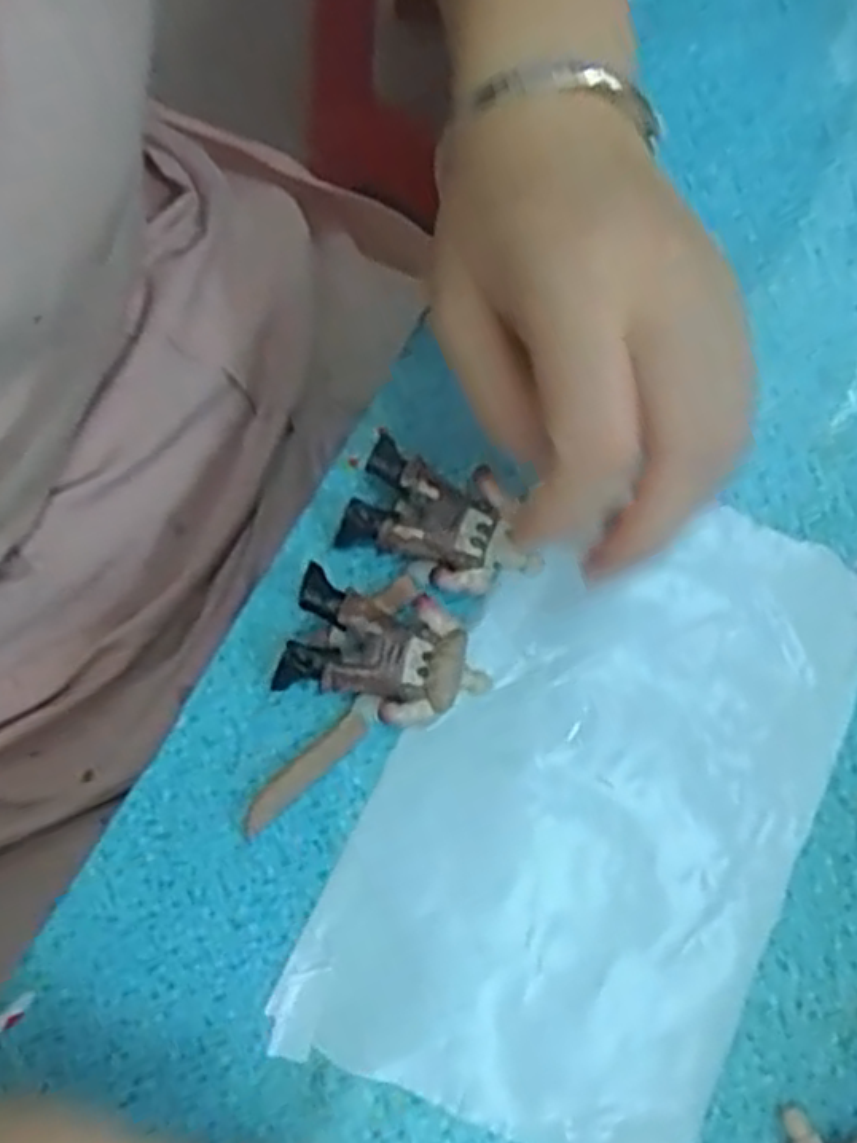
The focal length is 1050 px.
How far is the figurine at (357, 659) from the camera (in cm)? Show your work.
Endpoints: (243, 832), (487, 676)
Actual span ≈ 8.3 cm
Span in pixels = √((487 - 243)² + (832 - 676)²) = 290 px
Distance from the camera = focal length × actual span / span in pixels = 1050 × 8.3 / 290 = 30.1 cm
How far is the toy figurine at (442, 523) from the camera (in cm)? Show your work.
Endpoints: (357, 498), (522, 566)
Actual span ≈ 5.3 cm
Span in pixels = √((522 - 357)² + (566 - 498)²) = 178 px
Distance from the camera = focal length × actual span / span in pixels = 1050 × 5.3 / 178 = 31.3 cm
